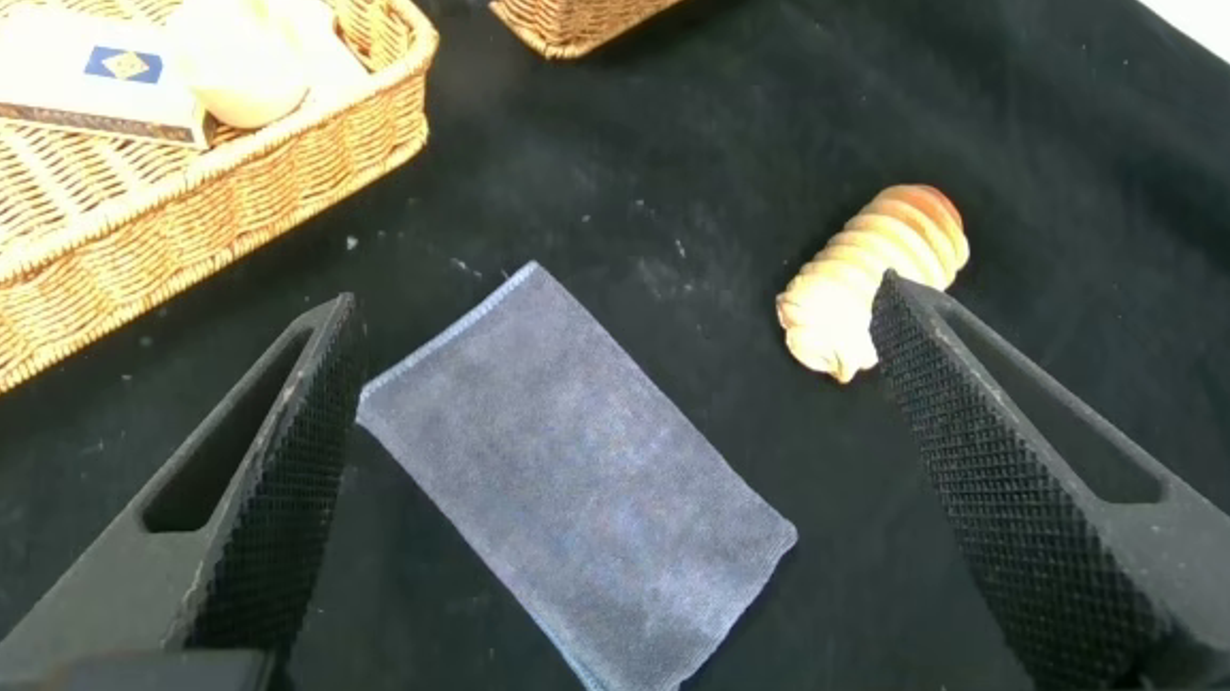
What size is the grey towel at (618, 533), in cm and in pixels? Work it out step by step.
True span ≈ 17.9 cm
Opposite edges: (432, 340), (722, 641)
Span in pixels = √((722 − 432)² + (641 − 340)²) = 418 px
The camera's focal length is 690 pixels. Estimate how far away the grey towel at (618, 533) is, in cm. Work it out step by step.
Distance from the camera = focal length × true span ÷ span in pixels = 690 × 17.9 ÷ 418 = 29.5 cm
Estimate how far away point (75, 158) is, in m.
0.32
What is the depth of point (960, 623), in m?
0.31
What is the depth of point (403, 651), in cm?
26.7
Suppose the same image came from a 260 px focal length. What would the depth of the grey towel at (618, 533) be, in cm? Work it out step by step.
Distance from the camera = focal length × true span ÷ span in pixels = 260 × 17.9 ÷ 418 = 11.1 cm
